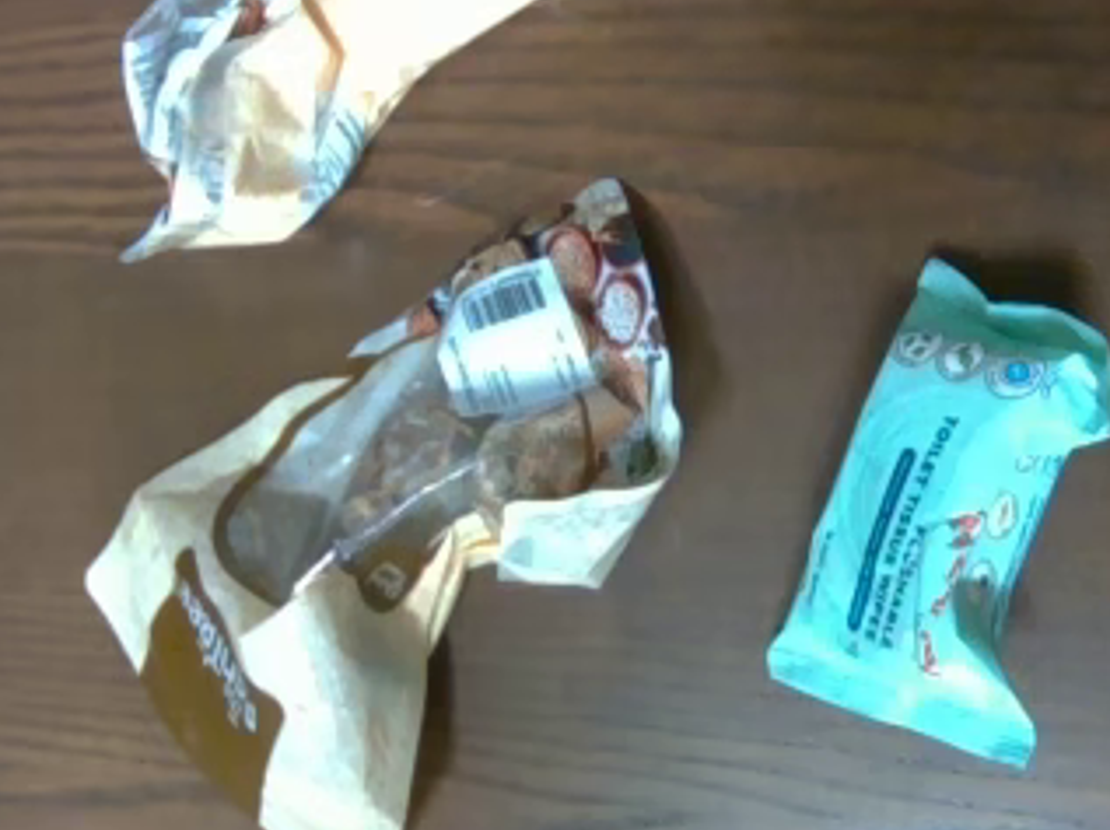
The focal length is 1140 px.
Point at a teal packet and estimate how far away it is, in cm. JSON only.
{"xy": [999, 379], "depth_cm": 27.9}
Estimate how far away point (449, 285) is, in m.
0.350
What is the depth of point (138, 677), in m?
0.390
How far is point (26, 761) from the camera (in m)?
0.403
